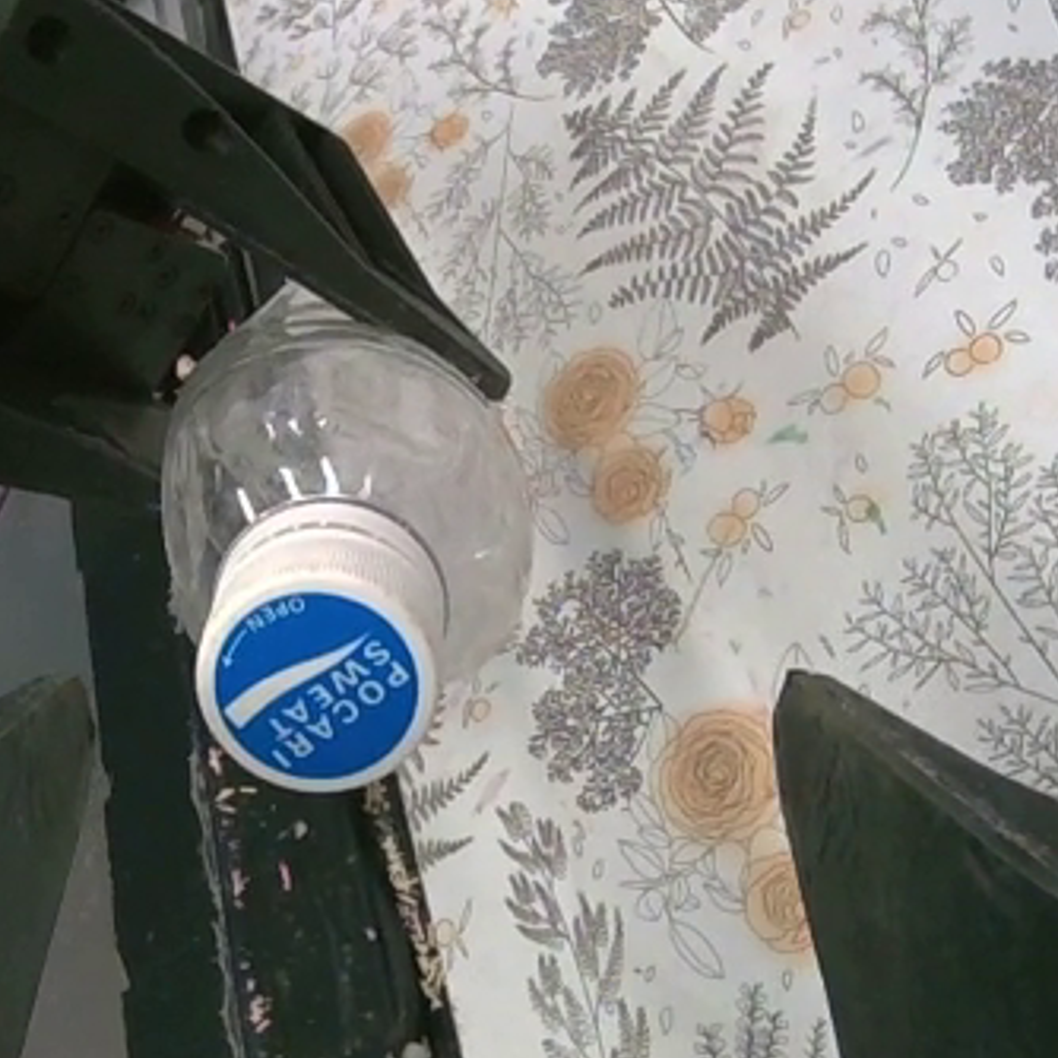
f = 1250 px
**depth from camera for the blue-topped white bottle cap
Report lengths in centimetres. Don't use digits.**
Fourteen centimetres.

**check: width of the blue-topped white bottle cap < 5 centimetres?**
Yes.

